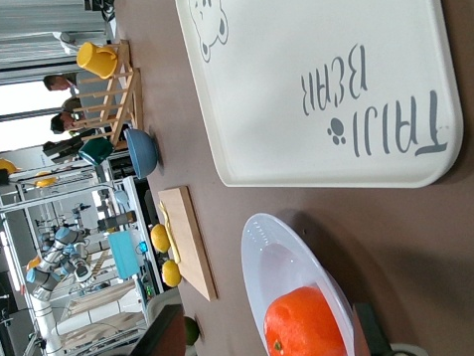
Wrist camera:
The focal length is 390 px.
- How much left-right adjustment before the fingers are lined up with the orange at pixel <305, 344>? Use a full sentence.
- Relative to the jaws, the side-to-side position of the orange at pixel <305, 344> is 2.1 cm to the right.
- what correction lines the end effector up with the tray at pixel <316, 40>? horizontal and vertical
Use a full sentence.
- The alignment correction needed for the tray at pixel <316, 40> in the gripper frame is 2.8 cm to the right and 14.1 cm up.
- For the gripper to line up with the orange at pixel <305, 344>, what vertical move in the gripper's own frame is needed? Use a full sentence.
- Relative to where the jaws point in the wrist view, the orange at pixel <305, 344> is 8.9 cm down.
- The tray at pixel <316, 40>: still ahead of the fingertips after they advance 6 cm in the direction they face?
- yes
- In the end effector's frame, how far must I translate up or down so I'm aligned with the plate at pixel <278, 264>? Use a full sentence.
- The gripper's vertical error to the plate at pixel <278, 264>, expressed in its own frame, is 5.4 cm down.
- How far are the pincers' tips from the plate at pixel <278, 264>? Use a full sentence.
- Measured from the fingertips, the plate at pixel <278, 264> is 22.6 cm away.
